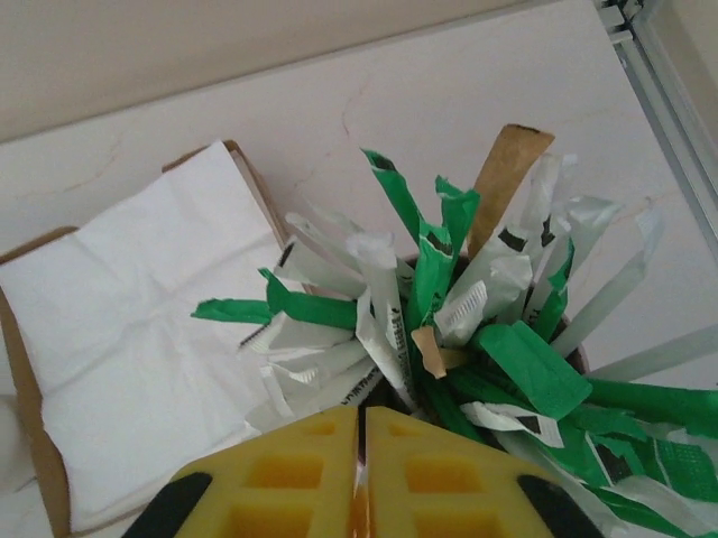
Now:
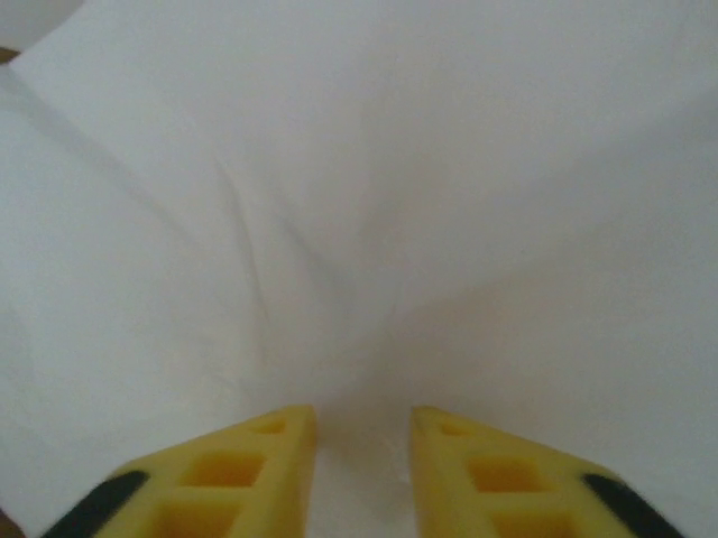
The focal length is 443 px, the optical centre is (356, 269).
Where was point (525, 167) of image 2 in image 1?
[215, 255]
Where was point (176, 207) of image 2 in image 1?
[119, 269]
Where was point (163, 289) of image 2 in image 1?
[111, 293]
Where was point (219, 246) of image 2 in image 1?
[130, 279]
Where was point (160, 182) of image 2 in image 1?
[115, 261]
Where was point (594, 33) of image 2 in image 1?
[231, 223]
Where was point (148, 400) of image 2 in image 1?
[100, 327]
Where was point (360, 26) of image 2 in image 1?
[174, 221]
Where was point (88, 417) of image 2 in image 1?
[79, 335]
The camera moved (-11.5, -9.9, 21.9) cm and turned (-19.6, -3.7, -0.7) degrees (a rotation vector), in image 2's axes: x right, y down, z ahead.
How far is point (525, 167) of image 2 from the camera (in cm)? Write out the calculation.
In image 1: (215, 255)
Lens distortion: small
With the camera's turn undone = (215, 255) rotated by (19.6, 3.7, 0.7) degrees = (238, 95)
Disparity in x = 238 - 525 = -287 px
Pixels from centre = 238 - 356 = -118 px
Depth = (focal length * move right - pixels from centre * move ahead) / disparity = (443 * (-11.5) - (-118) * 21.9) / (-287) = (-5094.5 - (-2584.2)) / (-287) = -2510.3 / (-287) = 8.7 cm
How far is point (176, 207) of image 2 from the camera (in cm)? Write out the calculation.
In image 1: (119, 269)
Lens distortion: small
With the camera's turn undone = (119, 269) rotated by (19.6, 3.7, 0.7) degrees = (143, 111)
Disparity in y = 111 - 207 = -96 px
Pixels from centre = 111 - 269 = -158 px
Depth = (focal length * move down - pixels from centre * move ahead) / disparity = (443 * (-9.9) - (-158) * 21.9) / (-96) = (-4385.7 - (-3460.2)) / (-96) = -925.5 / (-96) = 9.6 cm
